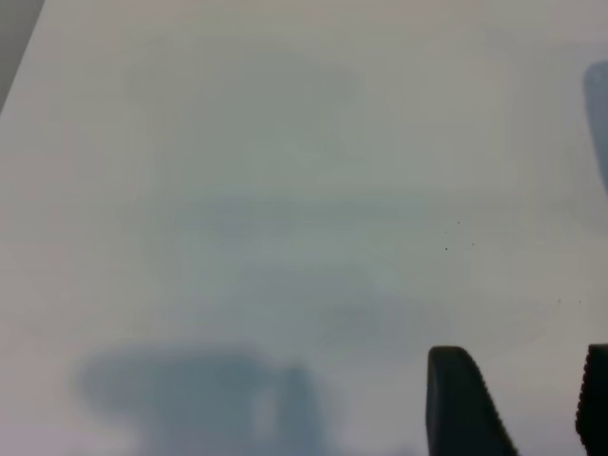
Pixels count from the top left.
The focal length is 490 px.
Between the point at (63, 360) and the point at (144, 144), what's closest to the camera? the point at (63, 360)
